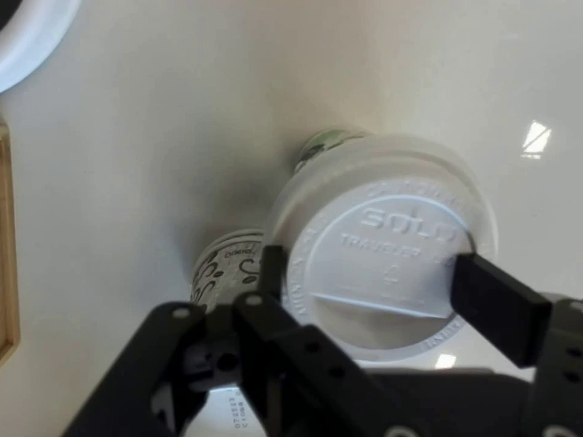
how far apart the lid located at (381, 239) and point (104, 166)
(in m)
0.195
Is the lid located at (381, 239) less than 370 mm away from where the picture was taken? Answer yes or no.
yes
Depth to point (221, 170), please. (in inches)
10.8
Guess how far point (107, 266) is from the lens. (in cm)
30.3
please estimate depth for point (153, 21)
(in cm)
24.2
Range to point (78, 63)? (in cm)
25.1
